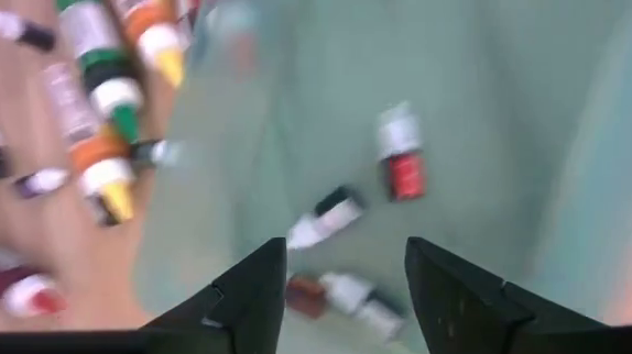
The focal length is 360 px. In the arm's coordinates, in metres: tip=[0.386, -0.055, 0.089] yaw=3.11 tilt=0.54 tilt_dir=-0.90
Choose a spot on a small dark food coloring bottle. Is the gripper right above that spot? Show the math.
Small dark food coloring bottle: pixel (401, 144)
Spot straight below the gripper: (402, 239)
Gap right in the image ≈ 0.000 m
Gap up in the image ≈ 0.052 m
Image right, in the arm's axes = (cos(yaw), sin(yaw)) = (cos(3.11), sin(3.11)) = (-1.000, 0.032)
Image up, in the arm's axes = (-sin(yaw), cos(yaw)) = (-0.032, -1.000)
Move = gap right · image right + gap up · image up = 0.000 · (-1.000, 0.032) + 0.052 · (-0.032, -1.000) = (-0.002, -0.052) m
Goal = tip + move = (0.386, -0.055) + (-0.002, -0.052) = (0.384, -0.107) m
Length of the move = √((-0.002)² + (-0.052)²) = 0.052 m
Lined up (within 0.02 m)? 0.052 ≥ 0.02, so no
